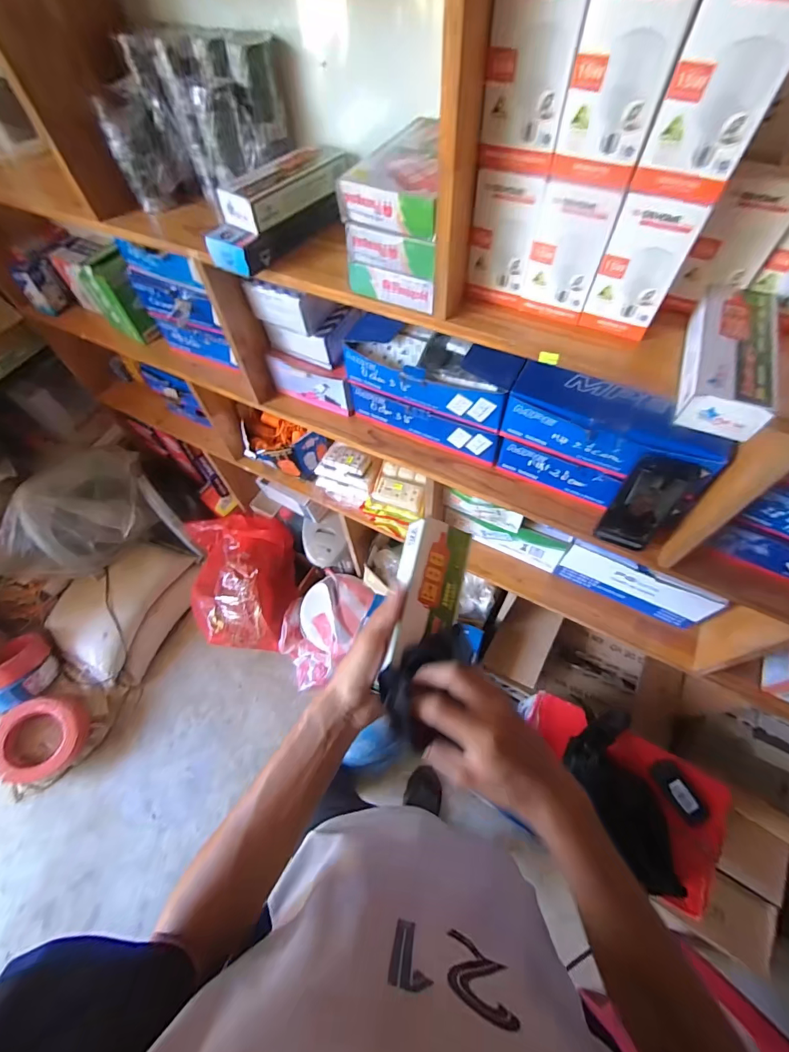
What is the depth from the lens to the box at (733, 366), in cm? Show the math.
Edges: (739, 290), (723, 439)
Physical size across the view: about 14.5 cm
Size in the image = sqrt((739 - 723)^2 + (439 - 290)^2) = 150 px
Focal length: about 410 px
Depth = focal length * physical size / size in the image = 410 * 14.5 / 150 = 39.6 cm
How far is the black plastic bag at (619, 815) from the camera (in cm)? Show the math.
Edges: (583, 730), (684, 896)
Physical size across the view: about 36.6 cm
Size in the image = sqrt((684 - 583)^2 + (896 - 730)^2) = 194 px
Depth = focal length * physical size / size in the image = 410 * 36.6 / 194 = 77.4 cm
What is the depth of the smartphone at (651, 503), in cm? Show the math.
Edges: (683, 461), (619, 546)
Physical size across the view: about 15.2 cm
Size in the image = sqrt((683 - 619)^2 + (546 - 461)^2) = 106 px
Depth = focal length * physical size / size in the image = 410 * 15.2 / 106 = 58.8 cm
